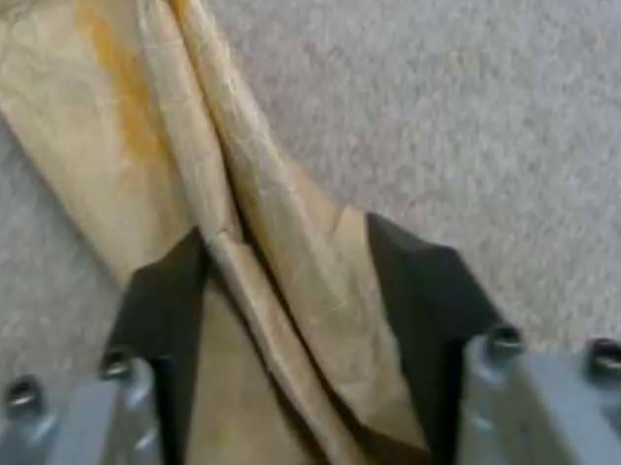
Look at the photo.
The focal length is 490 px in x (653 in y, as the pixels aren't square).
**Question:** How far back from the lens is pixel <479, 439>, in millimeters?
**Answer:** 86 mm

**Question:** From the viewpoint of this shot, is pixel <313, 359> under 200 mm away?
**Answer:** Yes

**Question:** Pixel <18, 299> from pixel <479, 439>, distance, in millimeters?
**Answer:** 107 mm

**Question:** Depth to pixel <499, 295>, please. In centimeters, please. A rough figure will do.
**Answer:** 16 cm

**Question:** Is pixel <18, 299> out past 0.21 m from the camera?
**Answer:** No

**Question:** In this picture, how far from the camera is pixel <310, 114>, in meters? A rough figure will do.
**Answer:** 0.16 m

